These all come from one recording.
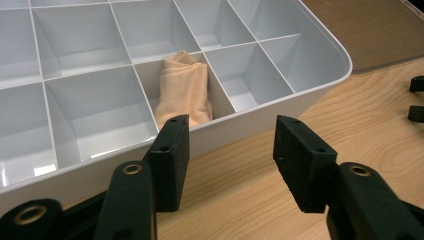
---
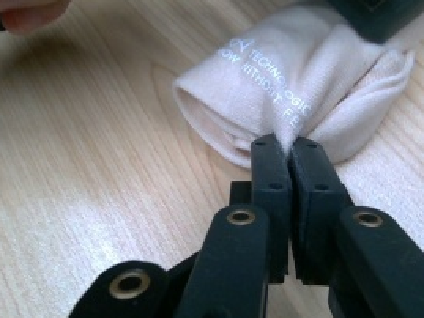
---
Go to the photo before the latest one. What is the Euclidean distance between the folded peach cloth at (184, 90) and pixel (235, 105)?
0.076 meters
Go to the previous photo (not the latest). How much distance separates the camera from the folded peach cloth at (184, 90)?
0.183 meters
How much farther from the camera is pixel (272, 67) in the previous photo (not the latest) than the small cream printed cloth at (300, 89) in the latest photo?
0.119 meters
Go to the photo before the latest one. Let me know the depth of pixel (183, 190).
0.188 meters
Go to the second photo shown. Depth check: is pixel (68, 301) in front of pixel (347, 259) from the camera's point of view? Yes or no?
No
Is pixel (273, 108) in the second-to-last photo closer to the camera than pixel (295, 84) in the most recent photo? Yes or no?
No
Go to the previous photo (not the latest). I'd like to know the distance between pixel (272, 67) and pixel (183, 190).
0.140 meters
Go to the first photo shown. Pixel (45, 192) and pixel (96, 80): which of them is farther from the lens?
Pixel (96, 80)
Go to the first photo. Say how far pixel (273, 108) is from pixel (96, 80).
0.139 meters
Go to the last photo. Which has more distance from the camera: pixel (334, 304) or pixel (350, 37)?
Pixel (350, 37)
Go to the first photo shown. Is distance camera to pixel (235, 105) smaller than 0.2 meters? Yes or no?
No
